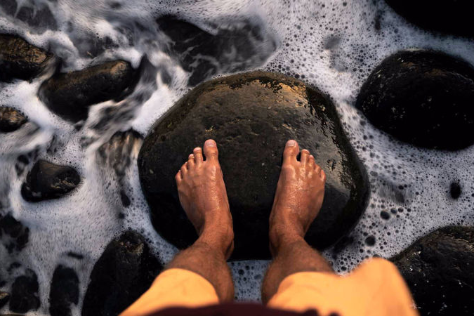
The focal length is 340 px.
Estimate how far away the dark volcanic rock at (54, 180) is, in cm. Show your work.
Opposite edges: (23, 182), (80, 182)
Real size ≈ 38.2 cm
Size in pixels = 80 − 23 = 57 px
Distance = focal length × real size / size in pixels = 340 × 38.2 / 57 = 227.9 cm
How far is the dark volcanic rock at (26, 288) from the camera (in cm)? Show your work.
Opposite edges: (26, 269), (25, 312)
Real size ≈ 28.9 cm
Size in pixels = √((26 − 25)² + (312 − 269)²) = 43 px
Distance = focal length × real size / size in pixels = 340 × 28.9 / 43 = 228.5 cm
